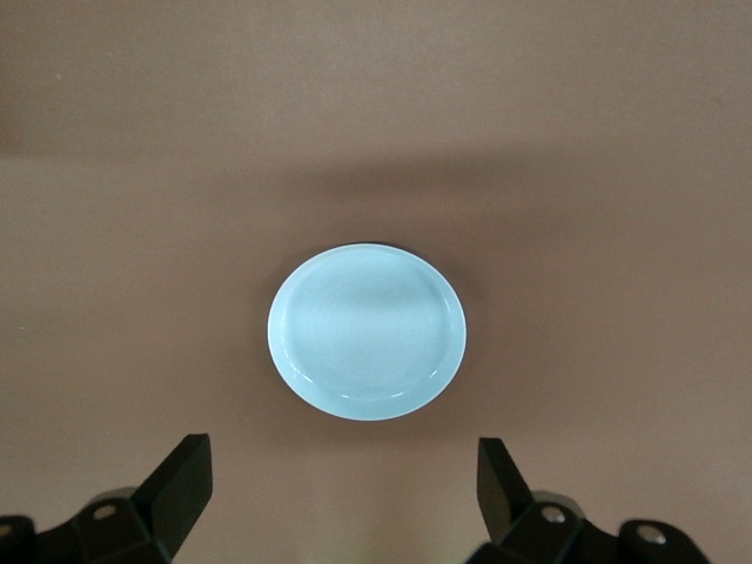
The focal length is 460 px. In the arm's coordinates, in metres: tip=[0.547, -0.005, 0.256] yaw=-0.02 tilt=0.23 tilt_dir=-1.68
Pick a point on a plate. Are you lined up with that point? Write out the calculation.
Plate: at (367, 320)
Where the gripper would land: (369, 252)
Error right in the image ≈ -0.005 m
Error up in the image ≈ -0.067 m
Image right, in the arm's axes = (cos(yaw), sin(yaw)) = (cos(-0.02), sin(-0.02)) = (1.000, -0.020)
Image up, in the arm's axes = (-sin(yaw), cos(yaw)) = (0.020, 1.000)
Move = error right × image right + error up × image up = -0.005 × (1.000, -0.020) + (-0.067) × (0.020, 1.000) = (-0.006, -0.067) m
New position = tip + move = (0.547, -0.005) + (-0.006, -0.067) = (0.541, -0.072) m
Distance to move = √((-0.006)² + (-0.067)²) = 0.067 m
Lined up (within 0.02 m)? 0.067 ≥ 0.02, so no
